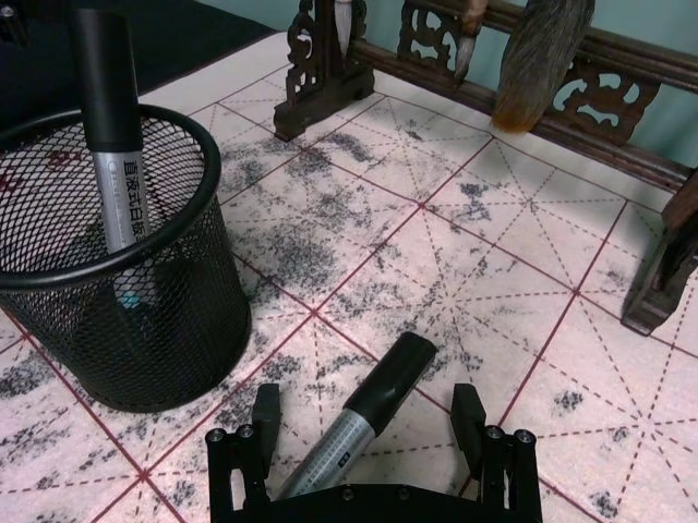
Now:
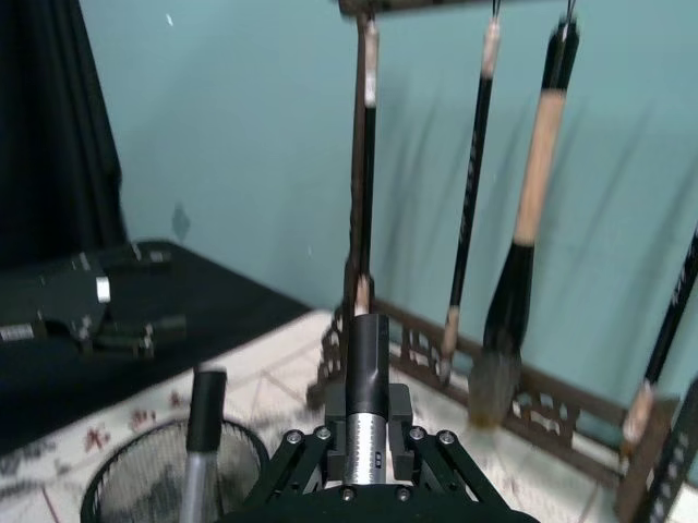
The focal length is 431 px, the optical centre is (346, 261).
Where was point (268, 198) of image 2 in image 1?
out of view
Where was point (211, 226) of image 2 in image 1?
out of view
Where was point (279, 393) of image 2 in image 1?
[239, 125]
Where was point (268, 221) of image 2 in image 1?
out of view
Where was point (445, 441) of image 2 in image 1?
on the gripper
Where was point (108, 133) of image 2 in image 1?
out of view
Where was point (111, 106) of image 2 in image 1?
out of view
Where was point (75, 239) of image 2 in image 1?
out of view
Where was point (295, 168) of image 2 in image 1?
out of view
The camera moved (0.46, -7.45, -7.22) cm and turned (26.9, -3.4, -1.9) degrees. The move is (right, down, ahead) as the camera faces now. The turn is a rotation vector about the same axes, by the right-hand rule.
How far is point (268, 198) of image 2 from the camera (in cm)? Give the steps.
Same point in image 1: out of view, so can't triangulate
Depth by eye ≈ 59.2 cm
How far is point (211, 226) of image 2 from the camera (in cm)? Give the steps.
Same point in image 1: out of view, so can't triangulate
Depth by eye ≈ 71.3 cm
